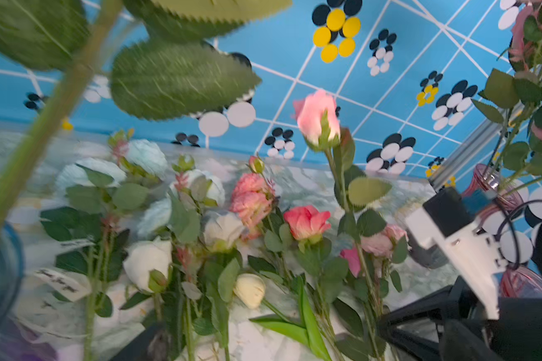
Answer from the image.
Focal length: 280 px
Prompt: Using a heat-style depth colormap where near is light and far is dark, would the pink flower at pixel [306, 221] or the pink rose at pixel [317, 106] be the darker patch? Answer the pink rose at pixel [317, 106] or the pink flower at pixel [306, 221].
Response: the pink flower

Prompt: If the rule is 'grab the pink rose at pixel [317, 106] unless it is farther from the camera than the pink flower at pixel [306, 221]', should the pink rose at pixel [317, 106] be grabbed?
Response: yes

